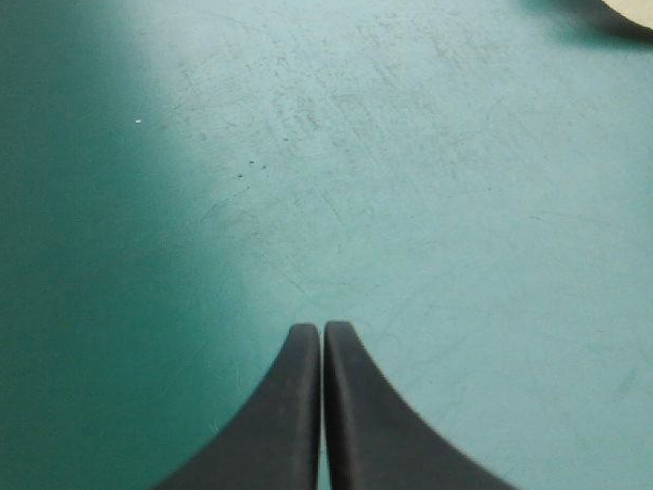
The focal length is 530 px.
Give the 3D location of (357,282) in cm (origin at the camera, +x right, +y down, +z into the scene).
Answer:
(1.7, 2.1, 29.1)

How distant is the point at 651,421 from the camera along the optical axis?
24.0 centimetres

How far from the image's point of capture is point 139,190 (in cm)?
34.5

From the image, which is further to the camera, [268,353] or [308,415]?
[268,353]

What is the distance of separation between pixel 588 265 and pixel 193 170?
245 mm

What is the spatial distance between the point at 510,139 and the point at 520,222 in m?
0.068

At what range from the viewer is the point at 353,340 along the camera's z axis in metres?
0.105

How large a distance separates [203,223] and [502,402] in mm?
194

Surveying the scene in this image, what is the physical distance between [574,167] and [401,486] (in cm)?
30.9

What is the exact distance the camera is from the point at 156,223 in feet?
1.074

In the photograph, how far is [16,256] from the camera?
32.0cm

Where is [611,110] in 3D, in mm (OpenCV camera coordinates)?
(188, -89, 351)

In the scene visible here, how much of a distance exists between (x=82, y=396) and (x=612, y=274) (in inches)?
10.92

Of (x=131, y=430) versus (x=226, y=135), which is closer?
(x=131, y=430)

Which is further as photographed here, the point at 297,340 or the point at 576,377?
the point at 576,377

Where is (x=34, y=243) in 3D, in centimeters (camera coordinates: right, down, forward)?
(-17.9, -0.1, 32.5)

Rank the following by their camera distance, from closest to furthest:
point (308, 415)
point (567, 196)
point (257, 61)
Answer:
point (308, 415) → point (567, 196) → point (257, 61)

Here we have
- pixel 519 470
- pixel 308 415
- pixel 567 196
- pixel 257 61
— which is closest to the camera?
pixel 308 415

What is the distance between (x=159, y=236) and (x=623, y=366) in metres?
0.257

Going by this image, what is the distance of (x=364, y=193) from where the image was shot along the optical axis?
1.076 feet

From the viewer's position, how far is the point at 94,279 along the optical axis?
1.004 feet

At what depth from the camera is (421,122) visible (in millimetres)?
360

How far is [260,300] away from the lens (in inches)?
11.41
